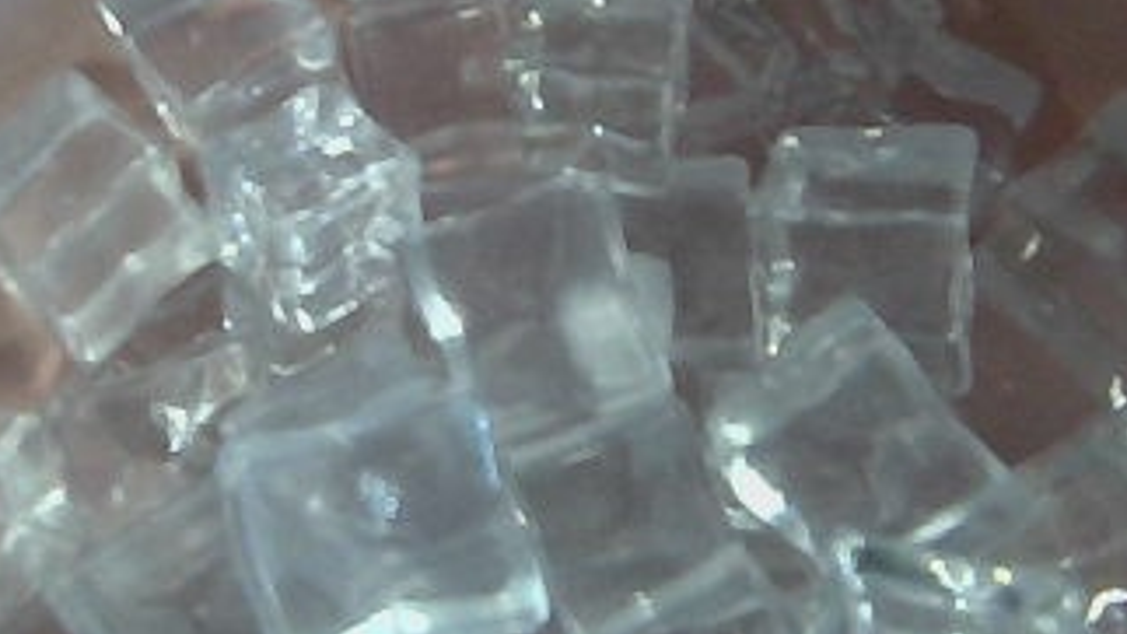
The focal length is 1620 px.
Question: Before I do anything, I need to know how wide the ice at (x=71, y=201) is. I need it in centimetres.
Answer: 2.4 centimetres

